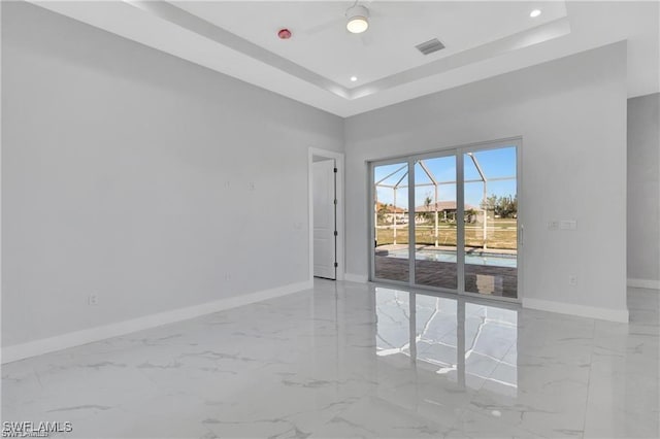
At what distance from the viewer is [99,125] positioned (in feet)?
10.9

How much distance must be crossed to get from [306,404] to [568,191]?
3.93m

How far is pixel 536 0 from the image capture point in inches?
124

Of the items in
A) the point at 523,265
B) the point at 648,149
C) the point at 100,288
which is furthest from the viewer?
the point at 648,149

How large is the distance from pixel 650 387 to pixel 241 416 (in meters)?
2.80

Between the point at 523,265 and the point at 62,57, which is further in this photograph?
the point at 523,265

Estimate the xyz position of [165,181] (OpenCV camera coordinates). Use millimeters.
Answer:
(-1930, -442, 3809)

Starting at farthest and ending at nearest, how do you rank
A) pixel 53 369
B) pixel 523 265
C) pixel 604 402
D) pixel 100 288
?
1. pixel 523 265
2. pixel 100 288
3. pixel 53 369
4. pixel 604 402

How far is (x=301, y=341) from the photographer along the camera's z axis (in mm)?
3229

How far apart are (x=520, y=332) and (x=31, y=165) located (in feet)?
16.4

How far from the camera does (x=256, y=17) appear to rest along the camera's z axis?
3355 mm

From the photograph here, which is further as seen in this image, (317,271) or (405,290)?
(317,271)

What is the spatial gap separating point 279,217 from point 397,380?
10.6 feet

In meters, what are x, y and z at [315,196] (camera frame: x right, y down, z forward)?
(-0.31, -0.47, 6.64)

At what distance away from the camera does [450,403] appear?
2.13m

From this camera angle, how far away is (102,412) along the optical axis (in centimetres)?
206

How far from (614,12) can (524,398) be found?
11.8ft

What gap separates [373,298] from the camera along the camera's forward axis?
16.1 feet

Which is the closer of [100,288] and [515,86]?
[100,288]

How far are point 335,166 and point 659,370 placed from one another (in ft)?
16.4

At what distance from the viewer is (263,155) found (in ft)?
16.0

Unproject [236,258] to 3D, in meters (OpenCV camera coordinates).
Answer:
(-1.30, 0.54, 4.54)

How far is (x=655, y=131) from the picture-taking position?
5.16 m
